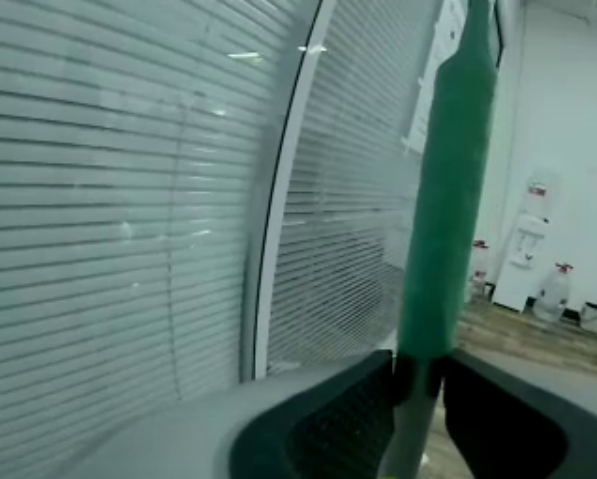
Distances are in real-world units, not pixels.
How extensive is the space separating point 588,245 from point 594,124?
3.878 ft

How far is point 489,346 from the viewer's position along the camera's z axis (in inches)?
60.23

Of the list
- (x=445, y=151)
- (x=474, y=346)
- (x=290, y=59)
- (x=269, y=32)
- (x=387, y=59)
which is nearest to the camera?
(x=445, y=151)

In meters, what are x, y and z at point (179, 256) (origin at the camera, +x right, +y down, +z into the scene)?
(-0.190, 0.028, 0.475)

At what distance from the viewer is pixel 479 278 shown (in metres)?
2.280

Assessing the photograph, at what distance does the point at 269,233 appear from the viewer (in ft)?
1.829

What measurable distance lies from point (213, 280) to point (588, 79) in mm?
3279

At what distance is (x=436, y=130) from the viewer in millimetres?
74

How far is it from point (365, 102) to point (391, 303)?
3.221 feet

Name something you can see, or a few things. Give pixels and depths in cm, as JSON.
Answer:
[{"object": "green grip", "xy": [453, 192], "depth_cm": 7.4}]

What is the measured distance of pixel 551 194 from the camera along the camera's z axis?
1.816 m

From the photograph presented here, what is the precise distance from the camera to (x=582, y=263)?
1717 millimetres

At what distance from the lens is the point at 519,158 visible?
80.12 inches

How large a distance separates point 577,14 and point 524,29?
59.7 centimetres

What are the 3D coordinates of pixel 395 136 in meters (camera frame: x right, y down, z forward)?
(0.291, -0.332, 0.831)

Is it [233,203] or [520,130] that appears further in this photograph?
[520,130]

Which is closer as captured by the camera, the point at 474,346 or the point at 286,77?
the point at 286,77

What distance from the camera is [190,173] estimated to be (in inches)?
17.37
